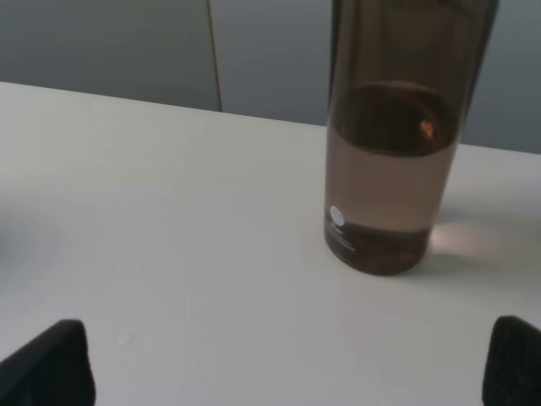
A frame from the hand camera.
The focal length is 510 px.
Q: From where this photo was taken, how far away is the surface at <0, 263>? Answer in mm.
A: 304 millimetres.
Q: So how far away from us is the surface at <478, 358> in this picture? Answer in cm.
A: 25 centimetres.
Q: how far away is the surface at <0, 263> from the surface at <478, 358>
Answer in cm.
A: 27 centimetres.
